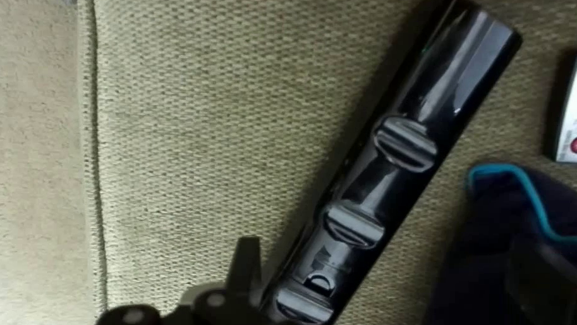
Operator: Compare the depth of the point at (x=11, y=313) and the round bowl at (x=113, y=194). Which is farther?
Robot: The camera can't see the round bowl from here.
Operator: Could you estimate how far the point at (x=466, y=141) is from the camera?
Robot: around 9.0 inches
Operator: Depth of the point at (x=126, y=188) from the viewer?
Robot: around 9.9 inches
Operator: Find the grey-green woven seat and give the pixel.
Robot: (x=176, y=117)
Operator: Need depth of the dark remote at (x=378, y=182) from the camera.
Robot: around 8.4 inches
